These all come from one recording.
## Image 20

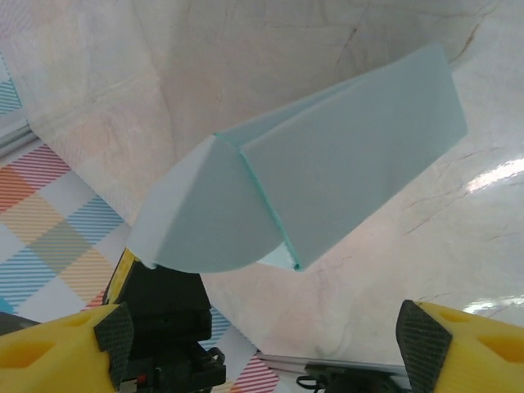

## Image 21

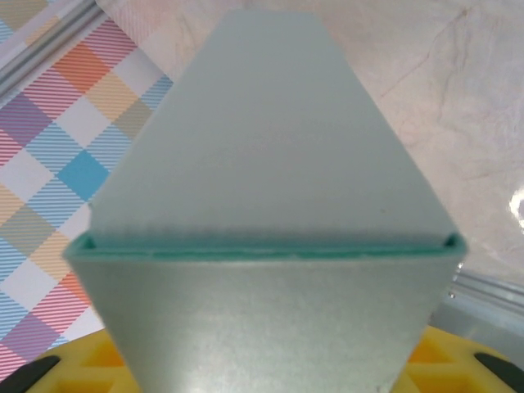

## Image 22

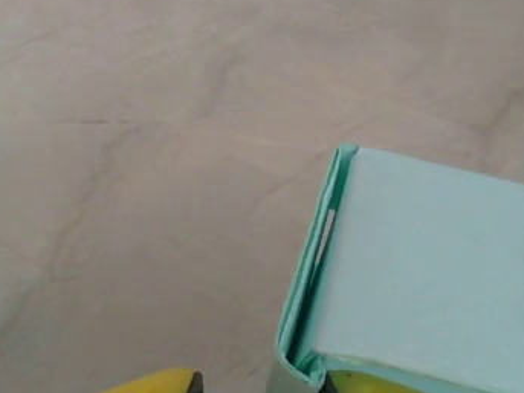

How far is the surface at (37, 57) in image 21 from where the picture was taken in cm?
about 68.7 cm
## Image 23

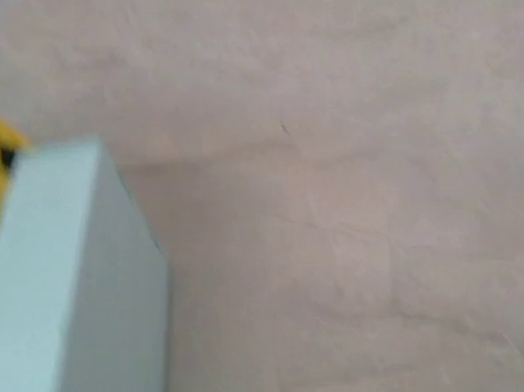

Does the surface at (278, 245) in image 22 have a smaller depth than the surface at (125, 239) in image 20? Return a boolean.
true
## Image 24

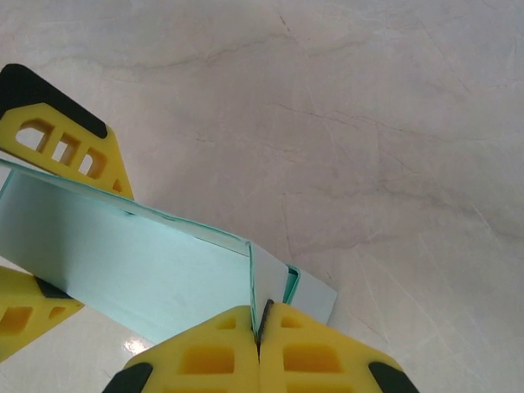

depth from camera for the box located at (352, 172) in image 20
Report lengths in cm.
about 10.5 cm
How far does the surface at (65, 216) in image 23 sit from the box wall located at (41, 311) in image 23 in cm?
about 4.3 cm
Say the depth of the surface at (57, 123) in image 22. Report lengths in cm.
about 23.2 cm
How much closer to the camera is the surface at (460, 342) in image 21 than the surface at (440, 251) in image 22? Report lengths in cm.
2.0 cm
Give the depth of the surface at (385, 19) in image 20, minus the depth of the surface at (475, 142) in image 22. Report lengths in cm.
-8.4 cm
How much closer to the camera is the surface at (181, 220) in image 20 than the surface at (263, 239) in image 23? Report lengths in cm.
22.8 cm
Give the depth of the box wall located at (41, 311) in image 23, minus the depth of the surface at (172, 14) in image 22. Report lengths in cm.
-9.2 cm
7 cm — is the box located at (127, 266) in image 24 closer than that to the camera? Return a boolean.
false
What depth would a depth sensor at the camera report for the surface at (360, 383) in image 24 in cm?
about 5.6 cm
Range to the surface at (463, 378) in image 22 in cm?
about 7.5 cm
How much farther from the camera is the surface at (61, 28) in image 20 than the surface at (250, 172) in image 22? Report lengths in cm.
12.6 cm
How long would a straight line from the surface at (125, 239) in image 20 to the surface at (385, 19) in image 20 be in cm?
about 71.1 cm
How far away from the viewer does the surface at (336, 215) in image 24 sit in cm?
about 21.5 cm
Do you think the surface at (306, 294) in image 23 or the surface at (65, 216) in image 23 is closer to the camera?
the surface at (65, 216) in image 23
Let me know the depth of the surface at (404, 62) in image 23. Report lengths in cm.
about 38.5 cm
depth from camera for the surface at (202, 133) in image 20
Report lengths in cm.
about 31.2 cm
